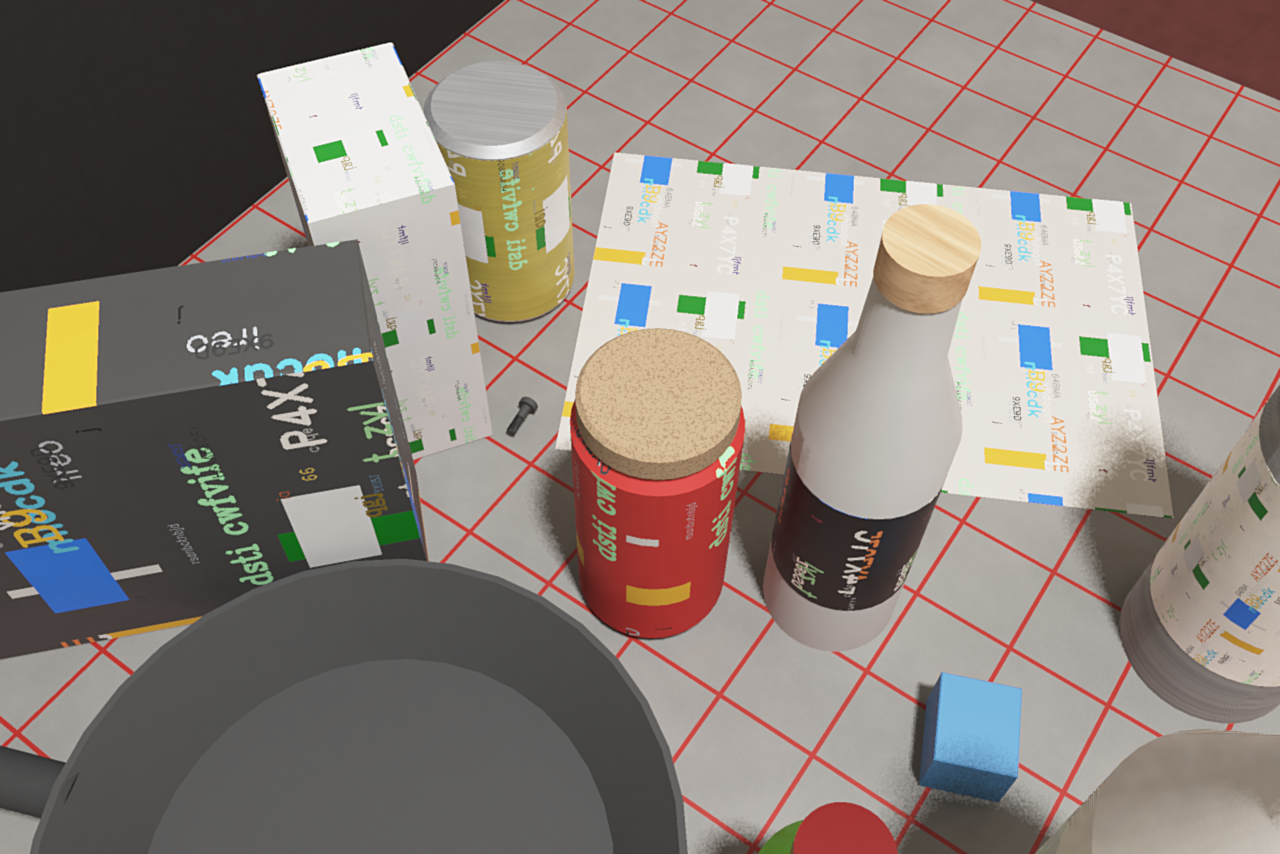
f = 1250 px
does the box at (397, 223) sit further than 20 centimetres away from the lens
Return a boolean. True
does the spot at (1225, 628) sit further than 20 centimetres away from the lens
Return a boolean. True
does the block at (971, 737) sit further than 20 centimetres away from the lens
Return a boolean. True
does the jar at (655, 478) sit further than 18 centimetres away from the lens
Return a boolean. True
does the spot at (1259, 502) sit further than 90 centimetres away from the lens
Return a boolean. False
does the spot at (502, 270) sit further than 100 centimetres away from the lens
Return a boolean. False
